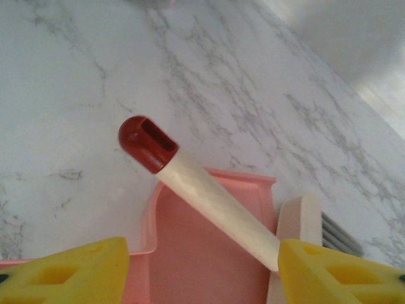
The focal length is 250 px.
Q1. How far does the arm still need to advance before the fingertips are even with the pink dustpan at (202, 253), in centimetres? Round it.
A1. 6 centimetres

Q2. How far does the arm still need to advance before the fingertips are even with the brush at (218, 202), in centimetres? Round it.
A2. 5 centimetres

